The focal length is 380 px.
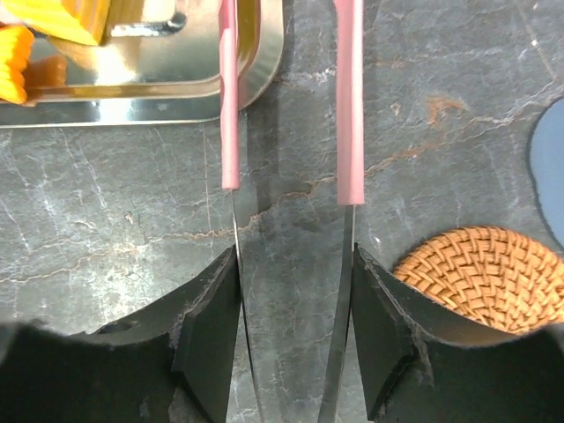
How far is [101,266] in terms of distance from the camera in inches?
6.36

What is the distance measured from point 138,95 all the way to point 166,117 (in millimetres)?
15

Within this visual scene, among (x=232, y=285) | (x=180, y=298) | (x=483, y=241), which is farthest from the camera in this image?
(x=483, y=241)

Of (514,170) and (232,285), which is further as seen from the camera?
(514,170)

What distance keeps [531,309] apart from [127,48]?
0.21 meters

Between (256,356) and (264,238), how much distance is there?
0.165ft

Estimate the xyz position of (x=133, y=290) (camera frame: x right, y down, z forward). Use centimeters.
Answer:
(-6.2, 3.3, 16.2)

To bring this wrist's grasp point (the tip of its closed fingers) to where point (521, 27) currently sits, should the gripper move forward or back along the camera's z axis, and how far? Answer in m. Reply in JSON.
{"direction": "forward", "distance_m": 0.019}

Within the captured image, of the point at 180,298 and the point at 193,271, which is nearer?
the point at 180,298

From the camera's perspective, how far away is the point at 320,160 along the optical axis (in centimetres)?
16.5

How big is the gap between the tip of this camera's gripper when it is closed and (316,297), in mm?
26

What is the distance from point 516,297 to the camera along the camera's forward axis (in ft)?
0.53

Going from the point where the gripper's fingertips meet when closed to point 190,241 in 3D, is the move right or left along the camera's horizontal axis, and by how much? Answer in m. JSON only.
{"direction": "left", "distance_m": 0.044}

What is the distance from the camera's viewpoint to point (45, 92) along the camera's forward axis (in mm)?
156

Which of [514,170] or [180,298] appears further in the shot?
[514,170]

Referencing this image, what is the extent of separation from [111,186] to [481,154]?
0.16 metres

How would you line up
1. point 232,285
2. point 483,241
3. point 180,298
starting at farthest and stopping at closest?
point 483,241 > point 232,285 > point 180,298

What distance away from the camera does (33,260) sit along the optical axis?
16.1cm

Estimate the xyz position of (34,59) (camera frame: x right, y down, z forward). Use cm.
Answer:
(-10.1, -6.2, 16.0)

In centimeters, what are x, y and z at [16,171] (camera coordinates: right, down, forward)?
(-10.9, -1.7, 16.1)

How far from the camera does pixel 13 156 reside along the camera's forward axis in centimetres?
16.2

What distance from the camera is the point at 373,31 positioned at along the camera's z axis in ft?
0.55

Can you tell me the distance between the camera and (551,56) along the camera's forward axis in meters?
0.17

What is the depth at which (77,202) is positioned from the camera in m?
0.16

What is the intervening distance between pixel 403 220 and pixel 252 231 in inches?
2.59

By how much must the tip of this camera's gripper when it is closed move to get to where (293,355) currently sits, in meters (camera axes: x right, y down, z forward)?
(-0.001, 0.044, 0.013)

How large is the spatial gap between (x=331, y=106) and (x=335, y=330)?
0.10 m
